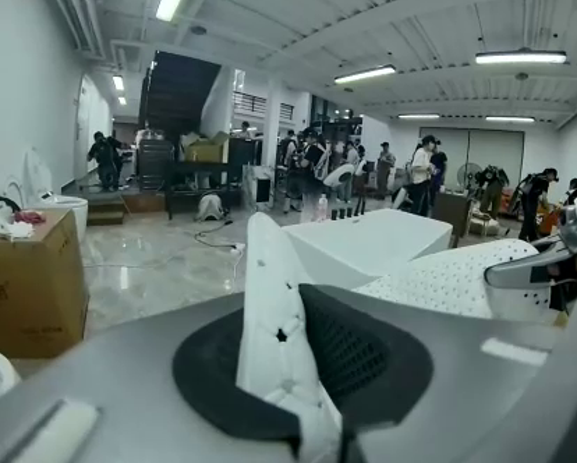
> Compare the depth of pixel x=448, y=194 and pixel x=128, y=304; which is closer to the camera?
pixel x=128, y=304
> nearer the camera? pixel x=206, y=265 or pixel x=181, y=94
pixel x=206, y=265
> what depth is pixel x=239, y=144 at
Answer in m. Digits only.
3.80
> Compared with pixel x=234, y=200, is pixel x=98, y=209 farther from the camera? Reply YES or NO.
NO.
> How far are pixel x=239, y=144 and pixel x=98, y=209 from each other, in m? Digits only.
2.67
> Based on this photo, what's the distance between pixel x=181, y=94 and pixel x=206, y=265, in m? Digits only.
3.71
